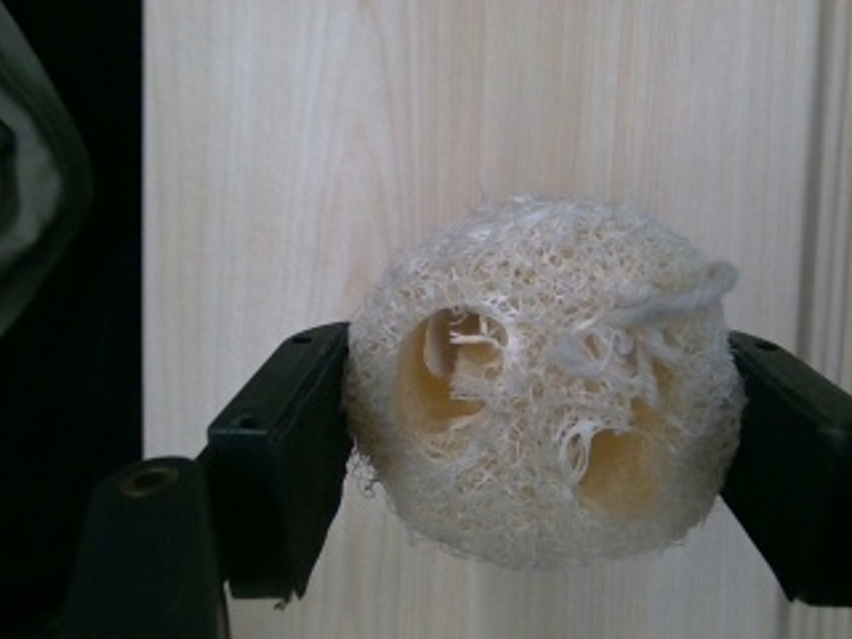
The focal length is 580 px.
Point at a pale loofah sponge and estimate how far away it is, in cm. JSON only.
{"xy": [544, 392], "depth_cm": 7.1}
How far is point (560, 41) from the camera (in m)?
0.175
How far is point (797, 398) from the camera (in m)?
0.072
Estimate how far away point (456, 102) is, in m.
0.177
